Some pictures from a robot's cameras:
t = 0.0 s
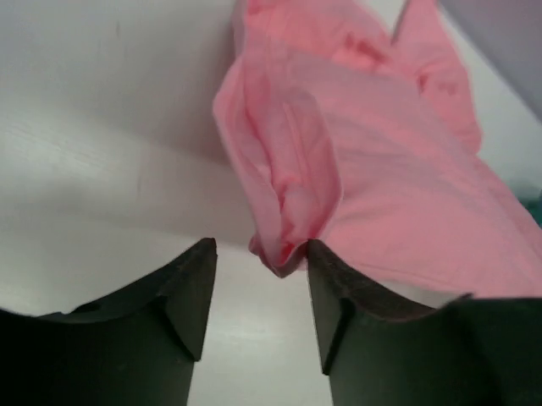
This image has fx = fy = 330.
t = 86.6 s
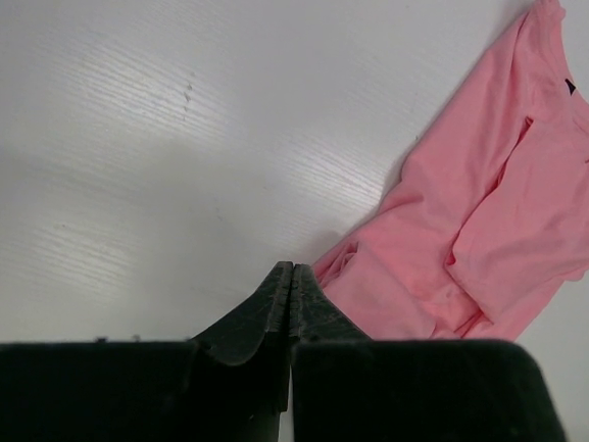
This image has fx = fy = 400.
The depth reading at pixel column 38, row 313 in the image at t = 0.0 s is 25.8 centimetres.
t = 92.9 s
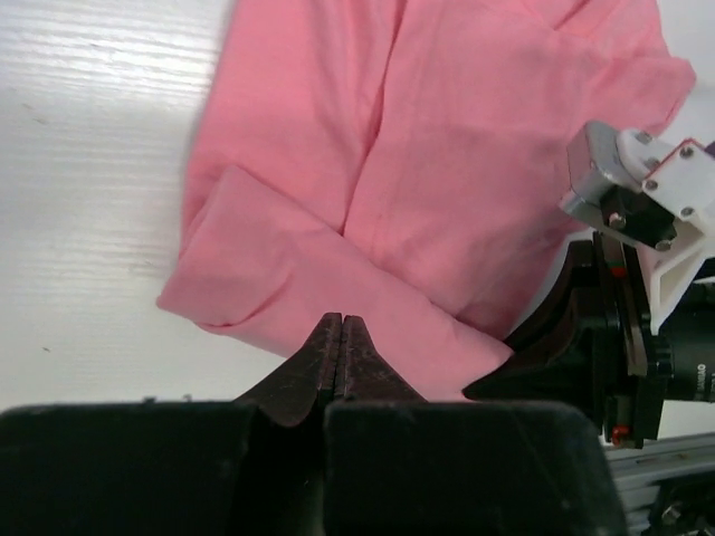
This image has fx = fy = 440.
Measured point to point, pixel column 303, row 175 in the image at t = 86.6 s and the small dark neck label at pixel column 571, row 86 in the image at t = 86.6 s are 26.3 centimetres apart.
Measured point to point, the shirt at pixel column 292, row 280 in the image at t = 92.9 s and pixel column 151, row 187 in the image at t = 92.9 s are 7.9 centimetres apart.
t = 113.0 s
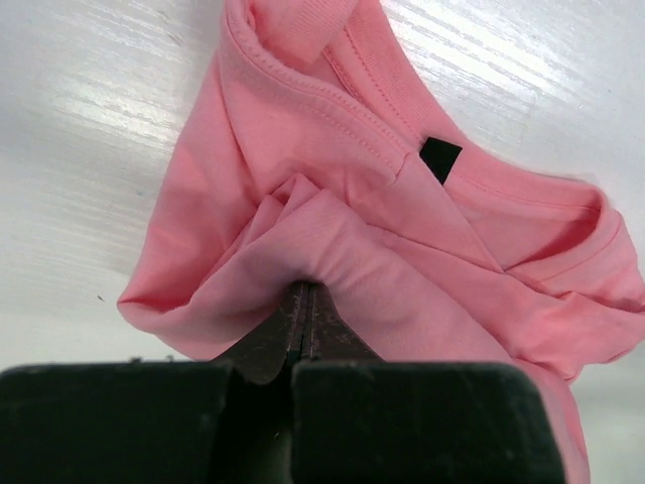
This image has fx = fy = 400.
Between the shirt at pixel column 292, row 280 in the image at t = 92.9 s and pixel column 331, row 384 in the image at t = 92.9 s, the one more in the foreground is pixel column 331, row 384 in the image at t = 92.9 s.
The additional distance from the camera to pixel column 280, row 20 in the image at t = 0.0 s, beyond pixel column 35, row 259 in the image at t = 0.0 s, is 9.0 centimetres.
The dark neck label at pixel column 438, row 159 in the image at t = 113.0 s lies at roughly 15.3 centimetres from the camera.
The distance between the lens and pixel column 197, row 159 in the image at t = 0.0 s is 31.6 centimetres.
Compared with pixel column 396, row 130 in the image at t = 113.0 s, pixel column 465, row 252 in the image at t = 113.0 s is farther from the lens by 3.5 centimetres.
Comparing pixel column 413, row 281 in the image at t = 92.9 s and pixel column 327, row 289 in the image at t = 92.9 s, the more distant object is pixel column 413, row 281 in the image at t = 92.9 s.
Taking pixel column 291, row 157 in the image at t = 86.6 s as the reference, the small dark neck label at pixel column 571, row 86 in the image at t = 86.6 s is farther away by 5.3 centimetres.
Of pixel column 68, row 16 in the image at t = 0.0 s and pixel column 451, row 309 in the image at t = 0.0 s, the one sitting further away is pixel column 68, row 16 in the image at t = 0.0 s.
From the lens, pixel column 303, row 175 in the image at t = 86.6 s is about 30.2 centimetres away.
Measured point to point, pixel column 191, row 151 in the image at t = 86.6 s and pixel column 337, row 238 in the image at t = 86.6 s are 12.9 centimetres apart.
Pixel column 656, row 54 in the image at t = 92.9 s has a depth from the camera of 23.8 centimetres.
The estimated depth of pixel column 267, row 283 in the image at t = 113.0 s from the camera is 14.0 centimetres.
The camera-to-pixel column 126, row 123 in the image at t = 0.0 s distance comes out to 28.3 centimetres.
